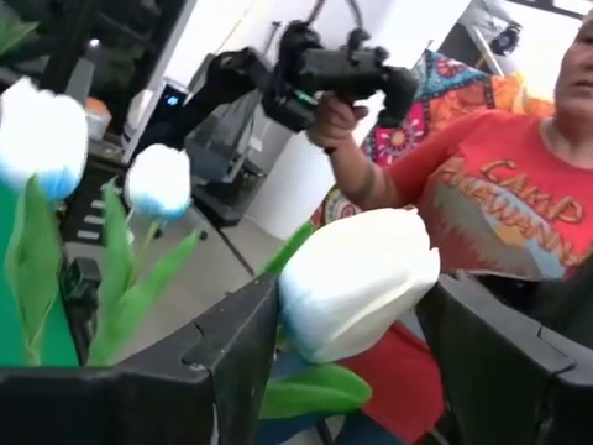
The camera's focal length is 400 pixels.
Prompt: Needed: the hand-frame displacement taking the fingertips to the white tulip at (360,272). Answer in cm. Answer in JSON. Count right and down and forward as positive.
Response: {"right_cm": 0.1, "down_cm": -1.0, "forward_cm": -0.6}

